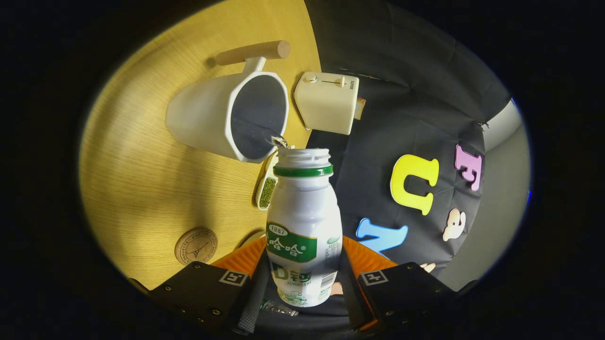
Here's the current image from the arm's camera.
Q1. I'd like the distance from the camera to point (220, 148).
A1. 8.4 centimetres.

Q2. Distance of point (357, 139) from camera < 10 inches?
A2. No.

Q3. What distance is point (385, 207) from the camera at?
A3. 65.8 centimetres.

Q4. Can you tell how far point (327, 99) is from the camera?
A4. 32.8 centimetres.

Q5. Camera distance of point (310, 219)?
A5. 8.4 centimetres.

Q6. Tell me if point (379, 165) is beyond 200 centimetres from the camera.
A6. No.

